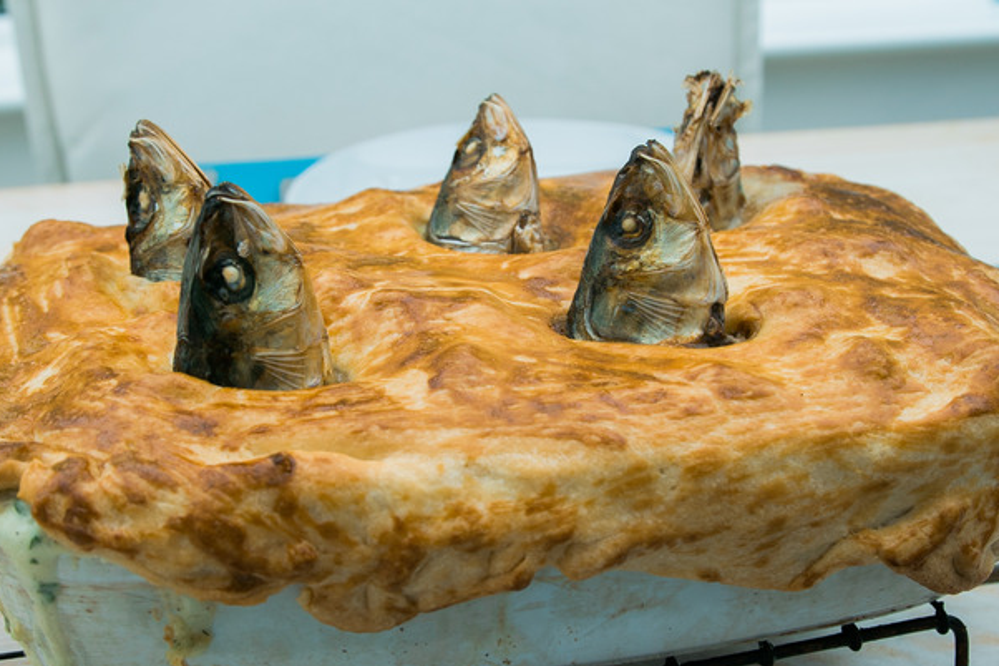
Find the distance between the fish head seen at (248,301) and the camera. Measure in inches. The depth is 19.6 inches.
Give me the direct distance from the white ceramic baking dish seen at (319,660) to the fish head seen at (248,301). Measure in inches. roughly 3.6 inches
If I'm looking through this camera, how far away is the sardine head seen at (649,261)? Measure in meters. Looks like 0.523 meters.
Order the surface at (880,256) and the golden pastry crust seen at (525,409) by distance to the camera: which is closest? The golden pastry crust seen at (525,409), it seems.
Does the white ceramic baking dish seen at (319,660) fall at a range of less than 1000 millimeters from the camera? yes
